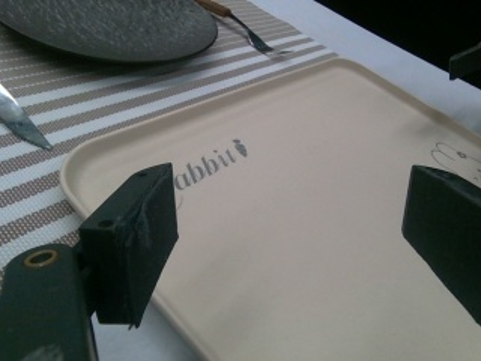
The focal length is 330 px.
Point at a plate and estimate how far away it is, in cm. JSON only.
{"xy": [122, 30], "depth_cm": 32.4}
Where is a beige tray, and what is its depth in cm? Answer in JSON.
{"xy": [298, 282], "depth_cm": 18.7}
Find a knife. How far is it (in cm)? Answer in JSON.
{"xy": [14, 118], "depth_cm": 21.5}
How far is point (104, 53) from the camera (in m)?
0.270
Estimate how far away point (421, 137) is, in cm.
35.0
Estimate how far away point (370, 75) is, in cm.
41.3
